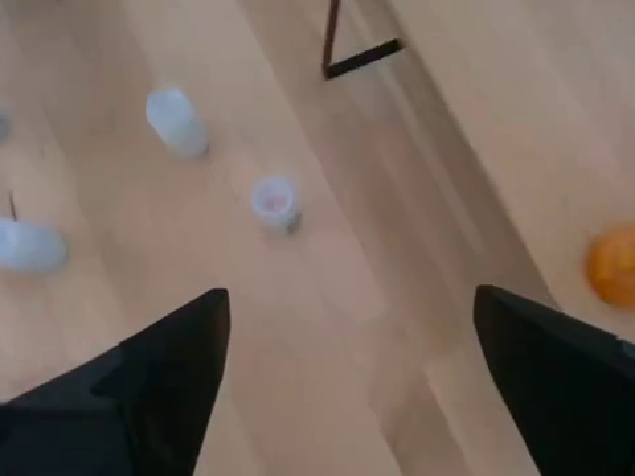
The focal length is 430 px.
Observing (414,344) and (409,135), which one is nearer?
(414,344)

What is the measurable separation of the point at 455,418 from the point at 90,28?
1.442ft

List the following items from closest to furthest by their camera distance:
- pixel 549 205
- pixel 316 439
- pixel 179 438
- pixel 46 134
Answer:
pixel 179 438
pixel 549 205
pixel 316 439
pixel 46 134

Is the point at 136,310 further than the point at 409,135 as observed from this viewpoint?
No

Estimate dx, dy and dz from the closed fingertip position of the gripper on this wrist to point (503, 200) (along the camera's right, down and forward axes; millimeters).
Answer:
(79, -37, 97)

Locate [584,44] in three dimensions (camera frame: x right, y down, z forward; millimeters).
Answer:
(137, -99, 222)

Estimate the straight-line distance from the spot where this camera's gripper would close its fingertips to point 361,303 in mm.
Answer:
233

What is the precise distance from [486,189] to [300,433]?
9.58 inches

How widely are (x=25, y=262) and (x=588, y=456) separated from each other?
334 millimetres

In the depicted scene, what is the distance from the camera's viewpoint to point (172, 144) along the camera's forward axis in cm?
32.6

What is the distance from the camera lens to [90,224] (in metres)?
0.338

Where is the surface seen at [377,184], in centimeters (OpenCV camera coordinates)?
(4.9, -4.4, 35.7)

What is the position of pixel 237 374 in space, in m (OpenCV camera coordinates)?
(-0.060, 0.103, 0.323)

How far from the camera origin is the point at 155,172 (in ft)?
1.143

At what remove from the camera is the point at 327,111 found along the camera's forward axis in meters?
0.366

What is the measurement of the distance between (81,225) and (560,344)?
1.143 feet

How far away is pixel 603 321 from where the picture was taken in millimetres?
195

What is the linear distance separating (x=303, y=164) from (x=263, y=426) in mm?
205

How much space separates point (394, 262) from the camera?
1.134 feet

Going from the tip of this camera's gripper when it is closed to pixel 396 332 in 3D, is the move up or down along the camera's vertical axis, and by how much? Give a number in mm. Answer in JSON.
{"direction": "down", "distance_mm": 54}

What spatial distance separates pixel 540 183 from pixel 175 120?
229mm

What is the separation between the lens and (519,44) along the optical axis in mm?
220

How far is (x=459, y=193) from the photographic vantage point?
359 mm

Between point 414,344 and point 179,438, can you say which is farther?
point 414,344

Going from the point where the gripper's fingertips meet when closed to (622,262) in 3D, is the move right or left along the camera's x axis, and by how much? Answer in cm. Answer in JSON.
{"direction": "right", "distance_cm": 11.6}

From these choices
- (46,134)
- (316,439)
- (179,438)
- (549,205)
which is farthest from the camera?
(46,134)

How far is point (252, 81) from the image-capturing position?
36.8cm
